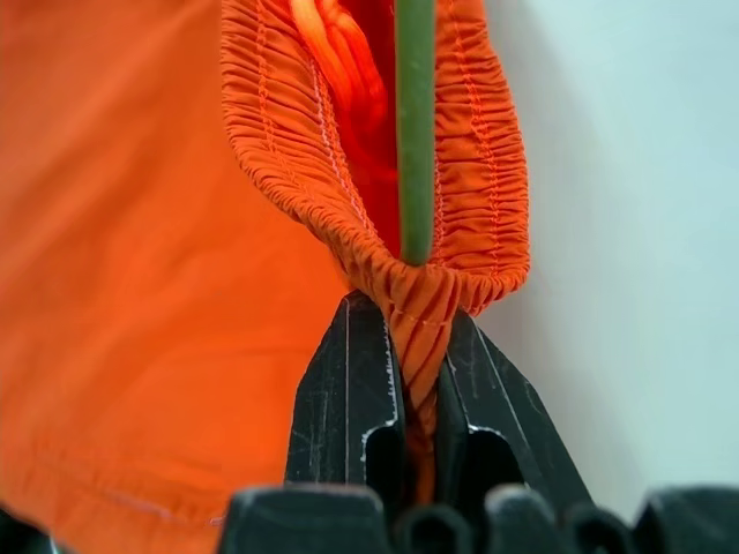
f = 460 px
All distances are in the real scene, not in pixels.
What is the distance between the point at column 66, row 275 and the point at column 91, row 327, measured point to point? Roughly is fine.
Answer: 1 inch
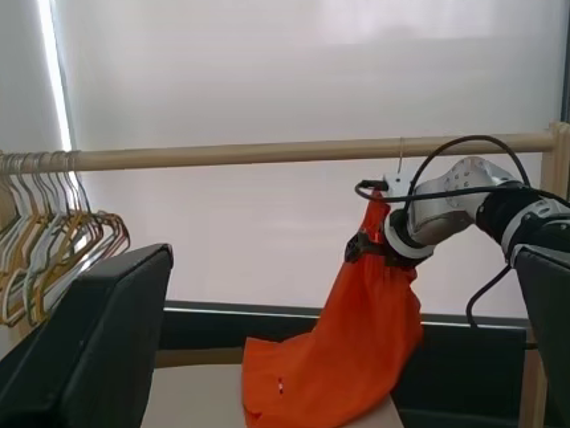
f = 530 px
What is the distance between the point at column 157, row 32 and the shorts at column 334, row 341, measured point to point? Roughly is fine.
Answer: 29 inches
